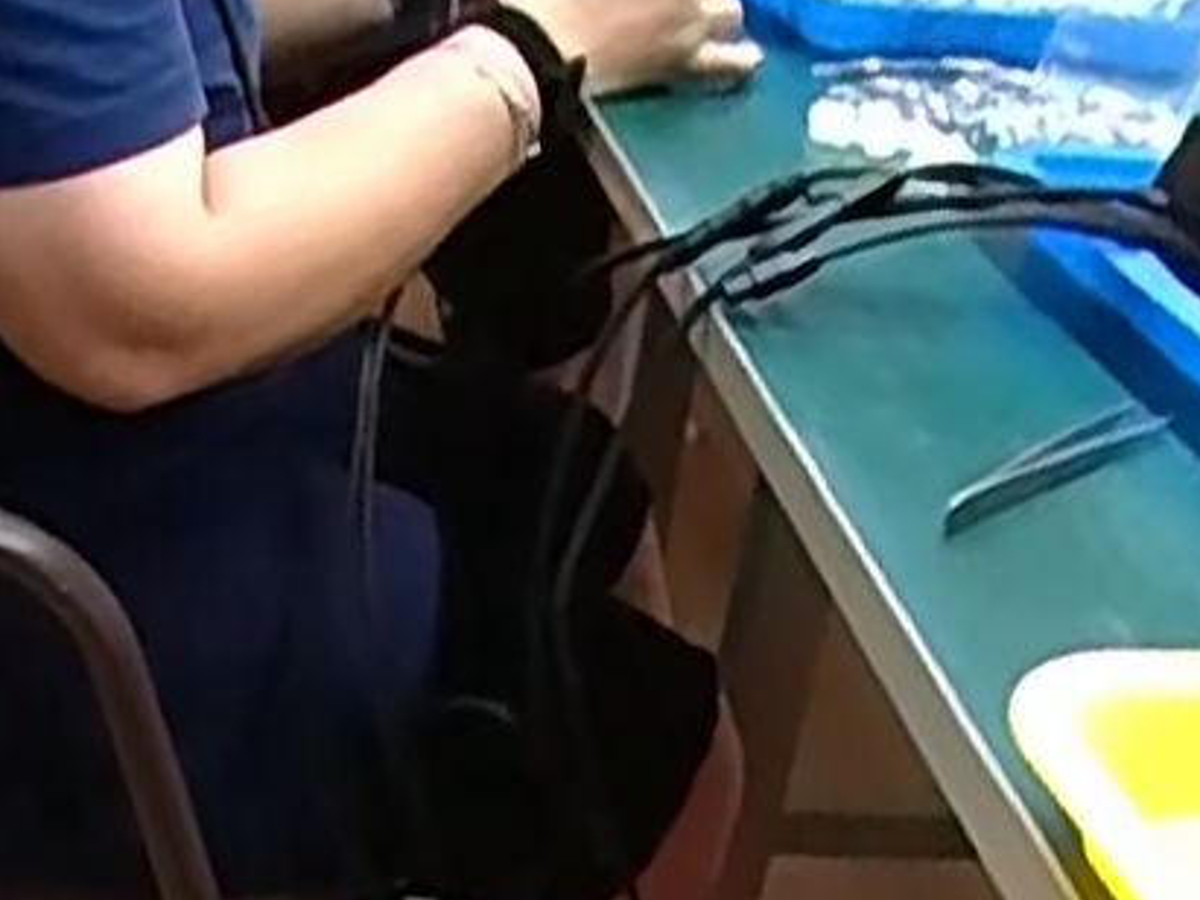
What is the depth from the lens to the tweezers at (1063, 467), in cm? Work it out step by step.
Opposite edges: (941, 518), (1165, 414)
Real size across the view: about 7.1 cm
Size in the image = sqrt((1165 - 941)^2 + (518 - 414)^2) = 247 px
Focal length: about 2050 px
Distance = focal length * real size / size in the image = 2050 * 7.1 / 247 = 58.9 cm
